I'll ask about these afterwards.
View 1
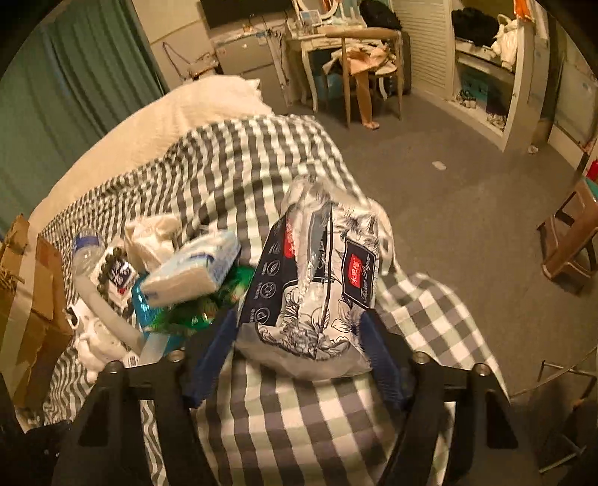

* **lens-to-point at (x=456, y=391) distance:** 2.3 inches.
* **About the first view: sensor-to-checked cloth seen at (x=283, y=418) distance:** 3.5 inches.
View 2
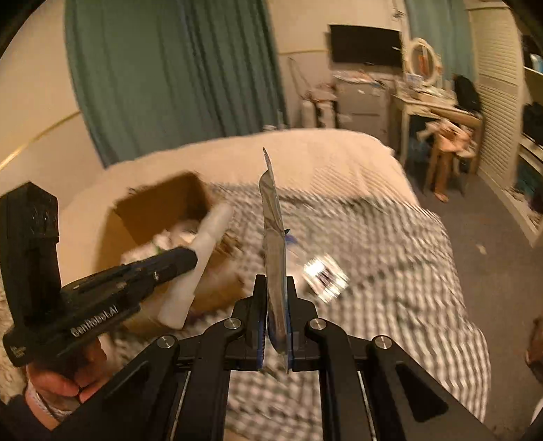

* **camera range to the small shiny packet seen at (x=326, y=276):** 13.9 inches.
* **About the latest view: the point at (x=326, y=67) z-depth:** 67.7 inches.
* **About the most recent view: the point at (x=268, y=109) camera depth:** 86.6 inches.
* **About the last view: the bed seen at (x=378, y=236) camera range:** 15.0 inches.
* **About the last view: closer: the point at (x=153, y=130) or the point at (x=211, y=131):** The point at (x=153, y=130).
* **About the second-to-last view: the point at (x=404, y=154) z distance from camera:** 47.2 inches.
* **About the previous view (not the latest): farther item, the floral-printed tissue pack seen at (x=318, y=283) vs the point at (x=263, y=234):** The point at (x=263, y=234).
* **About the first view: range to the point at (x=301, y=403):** 3.6 inches.
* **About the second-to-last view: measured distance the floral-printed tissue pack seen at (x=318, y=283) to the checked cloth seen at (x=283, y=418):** 2.7 inches.
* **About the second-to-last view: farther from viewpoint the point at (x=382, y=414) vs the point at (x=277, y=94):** The point at (x=277, y=94).
